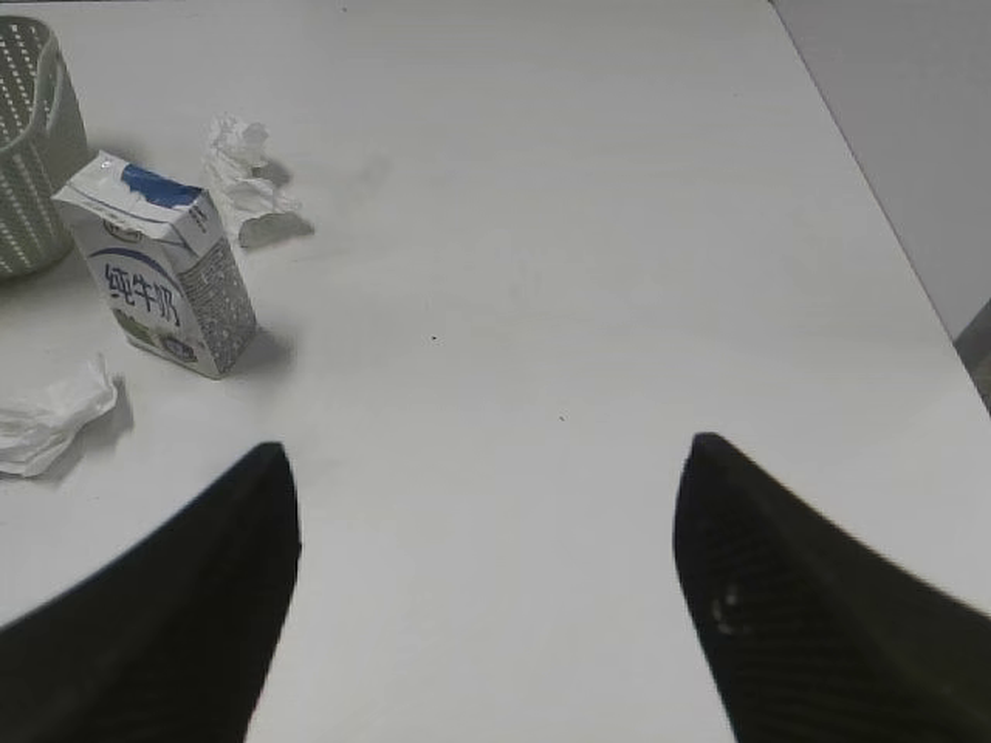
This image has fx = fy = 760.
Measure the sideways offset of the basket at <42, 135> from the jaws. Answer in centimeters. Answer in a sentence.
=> To be in line with the basket at <42, 135>, the fingertips should slide 25 centimeters left.
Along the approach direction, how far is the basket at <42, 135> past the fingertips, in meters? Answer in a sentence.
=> Along the tool axis, the basket at <42, 135> sits beyond the tool tip by 0.35 meters.
